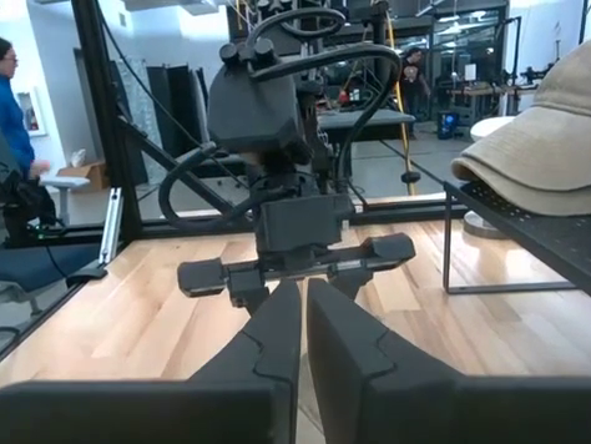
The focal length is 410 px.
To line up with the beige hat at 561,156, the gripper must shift right.
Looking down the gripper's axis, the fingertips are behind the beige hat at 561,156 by 23 centimetres.
